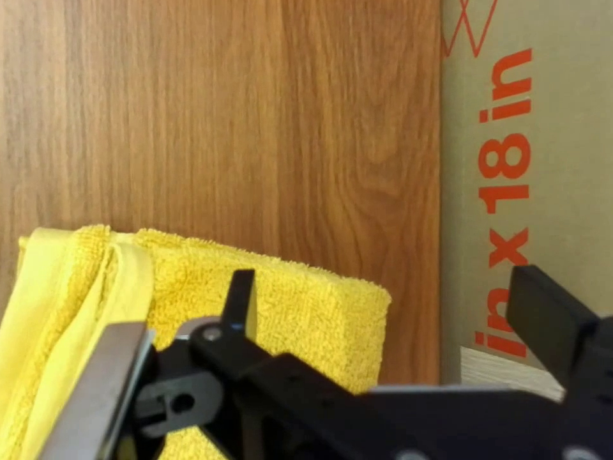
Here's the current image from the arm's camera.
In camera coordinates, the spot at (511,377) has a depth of 0.270m.
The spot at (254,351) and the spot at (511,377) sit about 0.218m from each other.
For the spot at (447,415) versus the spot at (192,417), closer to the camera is the spot at (447,415).
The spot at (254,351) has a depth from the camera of 0.104m.
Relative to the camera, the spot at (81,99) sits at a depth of 0.228m.
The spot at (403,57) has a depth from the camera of 0.286m.
